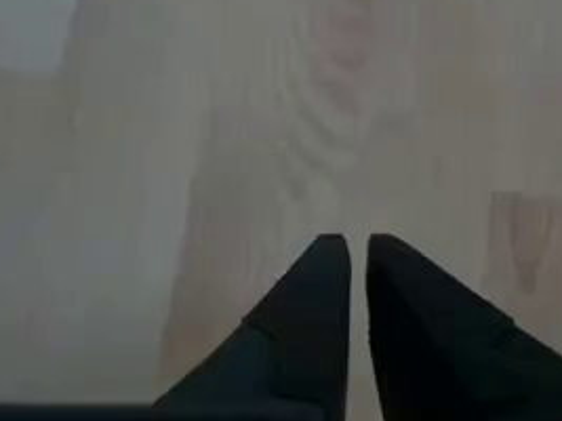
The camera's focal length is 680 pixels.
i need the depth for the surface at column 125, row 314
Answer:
Approx. 18.0 centimetres.
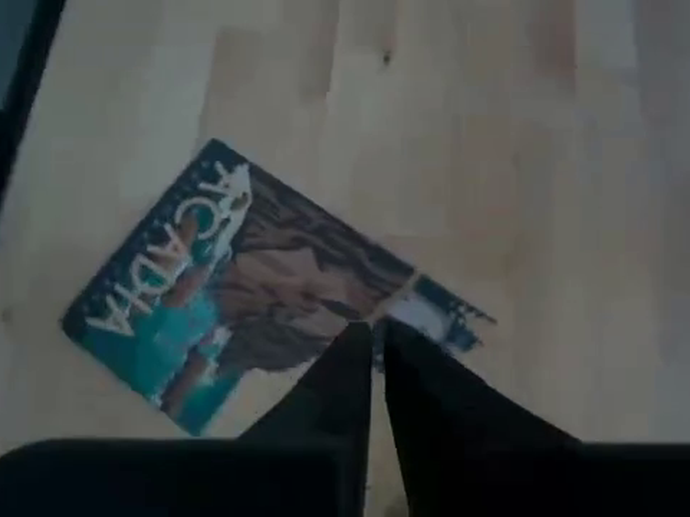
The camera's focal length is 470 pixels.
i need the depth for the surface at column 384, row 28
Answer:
Approx. 33.9 centimetres.
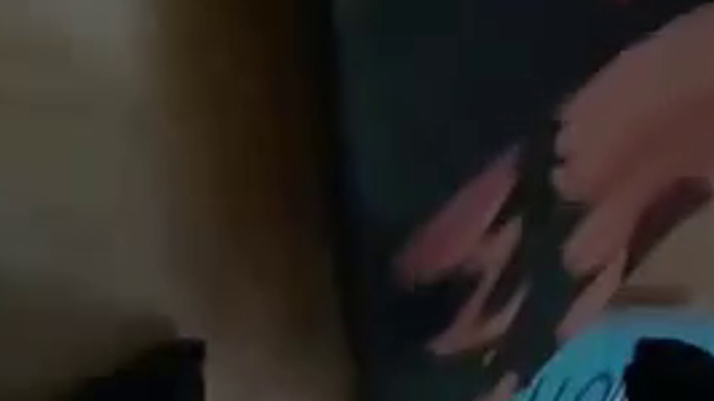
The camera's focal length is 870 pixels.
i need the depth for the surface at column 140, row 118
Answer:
Approx. 8.3 centimetres.
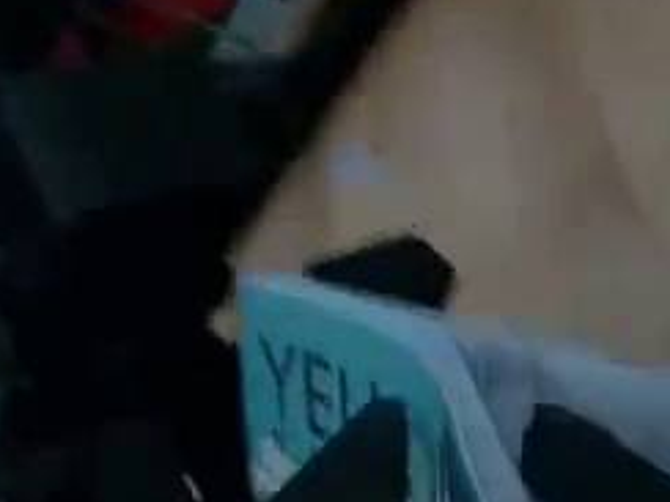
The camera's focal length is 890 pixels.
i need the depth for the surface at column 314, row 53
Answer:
Approx. 54.9 centimetres.
